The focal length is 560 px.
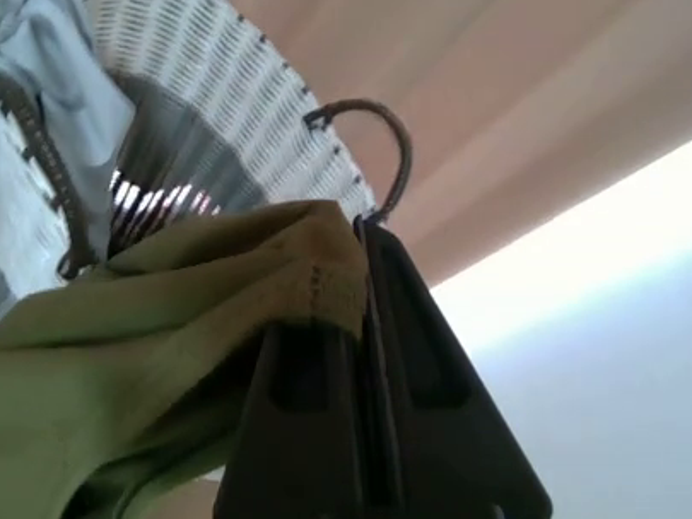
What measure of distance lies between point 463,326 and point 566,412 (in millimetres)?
229

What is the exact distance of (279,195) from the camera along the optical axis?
0.62m

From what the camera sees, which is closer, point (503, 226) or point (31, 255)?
point (31, 255)

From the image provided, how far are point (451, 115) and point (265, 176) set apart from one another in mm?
283

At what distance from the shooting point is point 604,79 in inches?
26.70

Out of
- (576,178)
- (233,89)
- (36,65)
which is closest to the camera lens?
(36,65)

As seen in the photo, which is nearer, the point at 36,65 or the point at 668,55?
the point at 36,65

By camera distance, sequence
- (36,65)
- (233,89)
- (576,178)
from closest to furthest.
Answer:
(36,65) < (233,89) < (576,178)

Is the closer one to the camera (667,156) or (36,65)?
(36,65)

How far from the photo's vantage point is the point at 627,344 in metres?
0.75

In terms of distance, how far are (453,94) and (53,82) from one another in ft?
1.74

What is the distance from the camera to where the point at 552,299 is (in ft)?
2.78

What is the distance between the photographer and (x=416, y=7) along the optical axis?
0.67m

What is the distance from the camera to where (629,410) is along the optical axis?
719 millimetres

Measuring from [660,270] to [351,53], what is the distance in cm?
48.8

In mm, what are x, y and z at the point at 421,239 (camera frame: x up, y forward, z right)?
(32, 932, 122)

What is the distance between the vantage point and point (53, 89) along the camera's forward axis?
12.92 inches

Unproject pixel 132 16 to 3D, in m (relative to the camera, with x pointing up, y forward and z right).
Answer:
(0.261, 0.576, -0.229)

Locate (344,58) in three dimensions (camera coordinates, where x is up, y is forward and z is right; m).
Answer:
(0.264, 0.731, -0.004)

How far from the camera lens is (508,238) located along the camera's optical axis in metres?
0.90

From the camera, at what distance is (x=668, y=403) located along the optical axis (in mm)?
691

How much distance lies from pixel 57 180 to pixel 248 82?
31.4 cm

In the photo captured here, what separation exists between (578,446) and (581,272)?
24.2 cm
